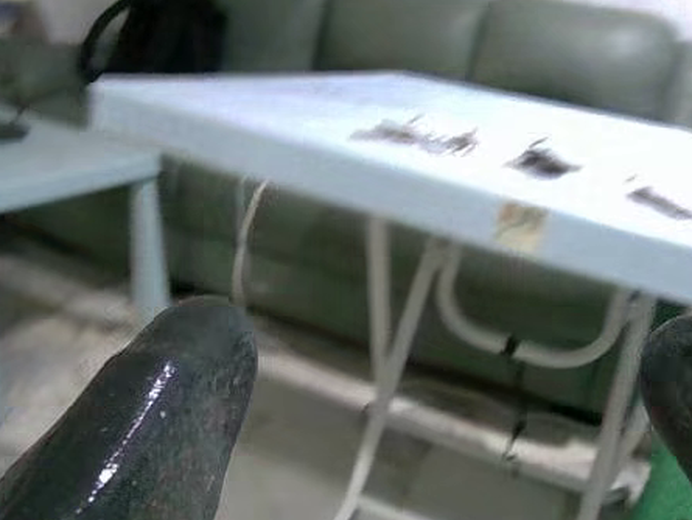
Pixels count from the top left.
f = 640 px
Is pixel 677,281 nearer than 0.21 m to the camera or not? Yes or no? no
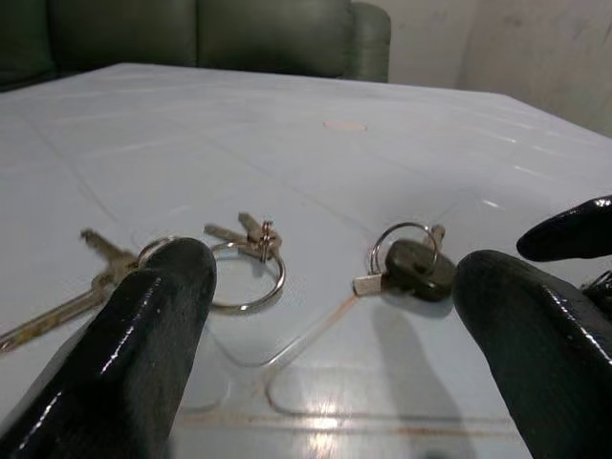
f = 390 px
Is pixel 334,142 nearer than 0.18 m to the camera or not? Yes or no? no
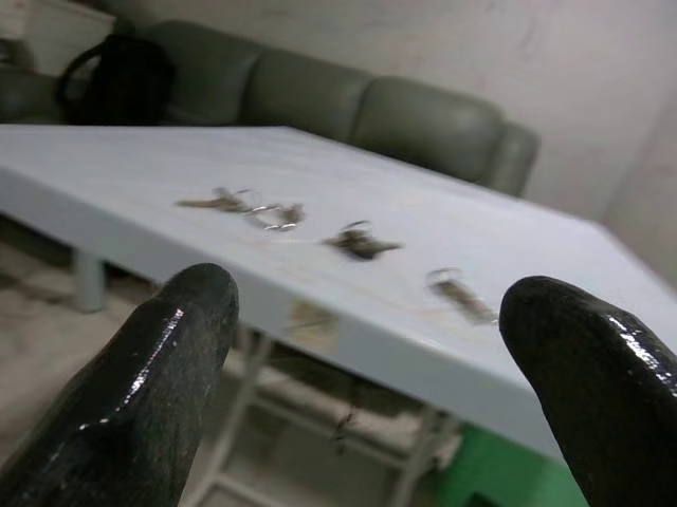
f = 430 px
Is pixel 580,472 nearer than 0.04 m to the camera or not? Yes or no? no
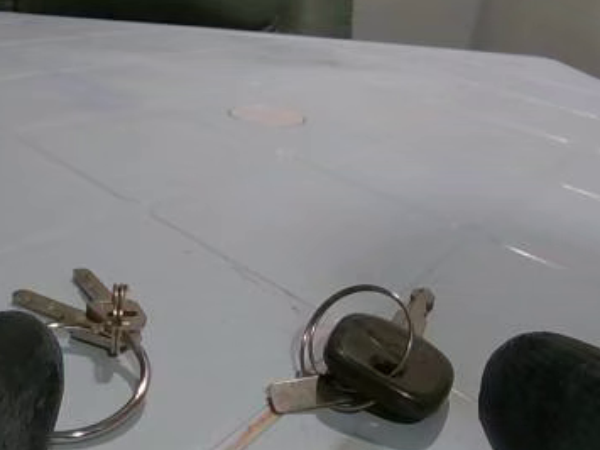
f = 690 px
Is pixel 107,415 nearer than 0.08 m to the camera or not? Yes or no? no
